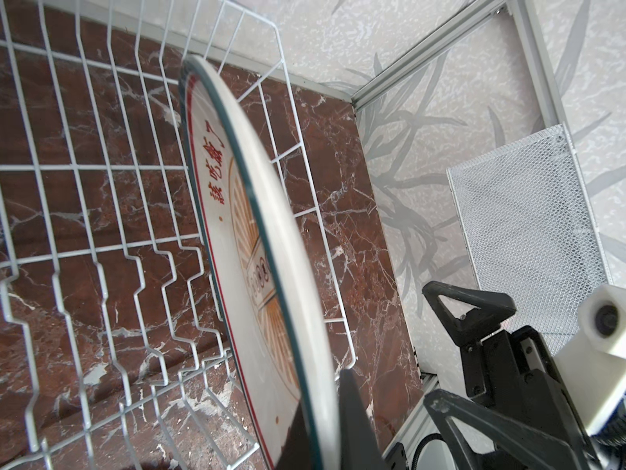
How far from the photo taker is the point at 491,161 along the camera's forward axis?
0.50m

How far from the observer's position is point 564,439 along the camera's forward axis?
0.14 m

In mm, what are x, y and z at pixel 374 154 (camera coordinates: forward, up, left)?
(727, 212, -174)

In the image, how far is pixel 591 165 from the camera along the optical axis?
1.392 feet

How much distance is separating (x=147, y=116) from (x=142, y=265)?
0.580 feet

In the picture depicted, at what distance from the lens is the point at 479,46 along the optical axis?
1.697 ft

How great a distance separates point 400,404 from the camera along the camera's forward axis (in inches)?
22.37

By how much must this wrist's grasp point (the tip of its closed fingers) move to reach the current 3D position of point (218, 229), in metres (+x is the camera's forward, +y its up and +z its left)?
(0.065, 0.053, 0.061)

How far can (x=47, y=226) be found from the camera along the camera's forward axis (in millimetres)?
274

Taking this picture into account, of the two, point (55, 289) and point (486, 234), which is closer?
point (55, 289)

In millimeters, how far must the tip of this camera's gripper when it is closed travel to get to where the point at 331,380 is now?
42

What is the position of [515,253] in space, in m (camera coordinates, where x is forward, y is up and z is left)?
(0.518, -0.035, -0.423)

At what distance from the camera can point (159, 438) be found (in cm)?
29.7

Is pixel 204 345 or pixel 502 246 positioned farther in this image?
pixel 502 246

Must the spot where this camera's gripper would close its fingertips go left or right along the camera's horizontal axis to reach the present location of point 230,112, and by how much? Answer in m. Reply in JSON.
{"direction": "left", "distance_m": 0.026}

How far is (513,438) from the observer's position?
0.456 ft

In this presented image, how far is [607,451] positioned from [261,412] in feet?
0.75

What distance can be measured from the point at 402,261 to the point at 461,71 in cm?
43.8

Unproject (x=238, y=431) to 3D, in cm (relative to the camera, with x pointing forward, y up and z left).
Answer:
(34.8, -23.6, 9.4)

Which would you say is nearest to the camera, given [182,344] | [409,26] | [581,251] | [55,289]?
[55,289]

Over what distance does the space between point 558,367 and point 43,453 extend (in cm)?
42.9

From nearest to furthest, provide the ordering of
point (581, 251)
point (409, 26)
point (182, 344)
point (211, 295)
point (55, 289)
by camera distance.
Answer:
point (55, 289), point (182, 344), point (211, 295), point (581, 251), point (409, 26)

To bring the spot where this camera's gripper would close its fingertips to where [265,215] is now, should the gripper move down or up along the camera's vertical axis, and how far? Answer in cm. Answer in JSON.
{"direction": "up", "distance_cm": 5.4}

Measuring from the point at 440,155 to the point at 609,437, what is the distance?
1.810 feet

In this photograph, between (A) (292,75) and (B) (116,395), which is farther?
(A) (292,75)

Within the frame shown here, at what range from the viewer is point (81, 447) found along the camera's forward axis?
0.853ft

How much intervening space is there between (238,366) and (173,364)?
0.19 meters
